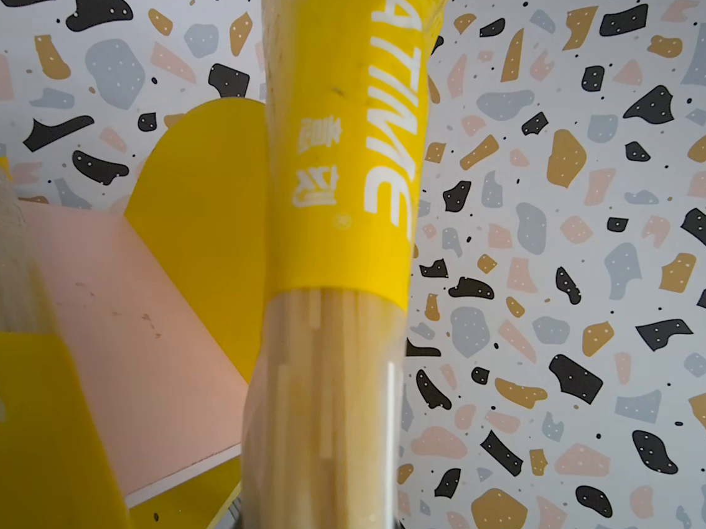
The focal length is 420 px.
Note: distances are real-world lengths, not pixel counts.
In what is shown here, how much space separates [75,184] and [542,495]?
24.55 inches

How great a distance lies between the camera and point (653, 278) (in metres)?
0.48

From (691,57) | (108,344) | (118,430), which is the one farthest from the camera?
(691,57)

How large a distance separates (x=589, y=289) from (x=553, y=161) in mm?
146

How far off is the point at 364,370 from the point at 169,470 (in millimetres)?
147

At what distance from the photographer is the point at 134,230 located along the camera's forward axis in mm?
302

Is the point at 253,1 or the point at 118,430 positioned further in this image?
the point at 253,1

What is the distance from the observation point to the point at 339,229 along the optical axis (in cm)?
7.8

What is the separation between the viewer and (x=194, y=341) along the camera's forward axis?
9.70 inches

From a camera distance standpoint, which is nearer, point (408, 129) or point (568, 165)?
point (408, 129)

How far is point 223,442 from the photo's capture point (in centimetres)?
20.1

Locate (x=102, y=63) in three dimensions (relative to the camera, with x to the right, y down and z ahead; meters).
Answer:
(-0.231, -0.172, 0.380)

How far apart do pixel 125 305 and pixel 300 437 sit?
212mm

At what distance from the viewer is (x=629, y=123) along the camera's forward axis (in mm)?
494

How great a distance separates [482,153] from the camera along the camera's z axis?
555mm

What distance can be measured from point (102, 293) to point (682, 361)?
1.797ft

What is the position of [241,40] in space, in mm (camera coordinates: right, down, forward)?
(-124, -229, 468)

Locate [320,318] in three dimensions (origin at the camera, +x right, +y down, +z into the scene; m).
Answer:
(-0.006, 0.009, 0.070)

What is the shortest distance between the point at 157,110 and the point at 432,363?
17.33 inches

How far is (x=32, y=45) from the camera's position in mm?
336

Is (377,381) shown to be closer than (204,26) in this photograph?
Yes

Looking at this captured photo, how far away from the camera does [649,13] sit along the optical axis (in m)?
0.49

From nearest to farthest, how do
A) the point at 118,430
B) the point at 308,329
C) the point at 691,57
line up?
the point at 308,329 → the point at 118,430 → the point at 691,57
